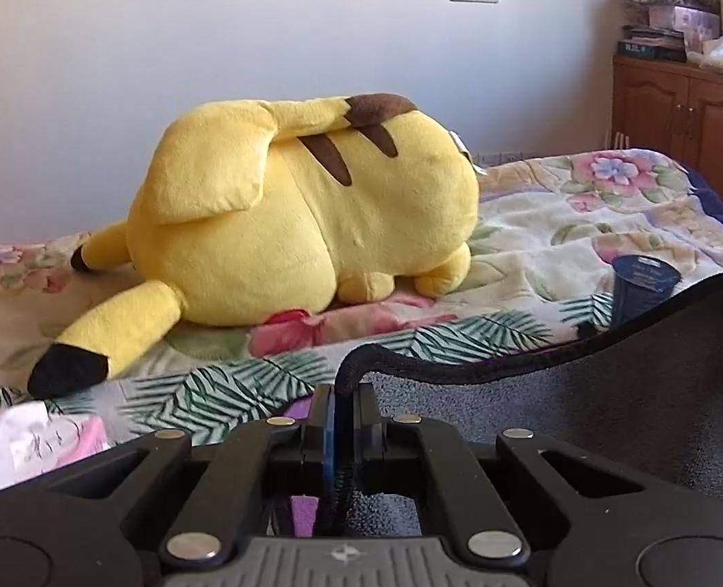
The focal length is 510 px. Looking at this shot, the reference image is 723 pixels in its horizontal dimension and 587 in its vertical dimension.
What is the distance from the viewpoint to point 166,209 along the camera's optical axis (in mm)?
411

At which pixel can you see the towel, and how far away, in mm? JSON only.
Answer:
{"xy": [617, 407], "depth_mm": 207}

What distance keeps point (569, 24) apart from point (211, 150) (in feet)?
5.00

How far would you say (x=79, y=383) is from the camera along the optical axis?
1.200 feet

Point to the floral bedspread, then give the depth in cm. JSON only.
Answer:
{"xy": [582, 229], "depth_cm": 67.7}

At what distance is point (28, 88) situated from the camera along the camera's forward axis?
3.773 feet

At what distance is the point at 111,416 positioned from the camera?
0.34m

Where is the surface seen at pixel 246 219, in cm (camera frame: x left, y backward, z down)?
(10.5, -45.5, -6.8)

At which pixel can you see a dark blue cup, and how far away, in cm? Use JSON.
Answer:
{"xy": [645, 283], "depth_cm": 37.8}

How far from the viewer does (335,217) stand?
19.63 inches

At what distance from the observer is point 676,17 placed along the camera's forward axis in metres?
1.23

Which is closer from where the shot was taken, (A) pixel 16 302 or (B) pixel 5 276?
(A) pixel 16 302

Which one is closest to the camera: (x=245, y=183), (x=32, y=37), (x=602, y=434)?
(x=602, y=434)

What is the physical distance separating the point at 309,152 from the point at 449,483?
0.47 metres

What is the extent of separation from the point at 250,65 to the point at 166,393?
1.18m

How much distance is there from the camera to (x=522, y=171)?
0.84 m

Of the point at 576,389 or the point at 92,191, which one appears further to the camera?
the point at 92,191

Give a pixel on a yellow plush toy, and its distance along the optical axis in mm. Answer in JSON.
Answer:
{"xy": [315, 229], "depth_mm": 492}

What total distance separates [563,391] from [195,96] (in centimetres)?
136.7

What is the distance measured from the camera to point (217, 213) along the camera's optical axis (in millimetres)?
426

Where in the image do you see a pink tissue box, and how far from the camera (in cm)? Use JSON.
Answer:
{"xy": [35, 440], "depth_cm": 23.9}

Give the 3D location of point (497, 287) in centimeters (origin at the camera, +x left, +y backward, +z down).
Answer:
(-15.1, -55.4, -0.6)
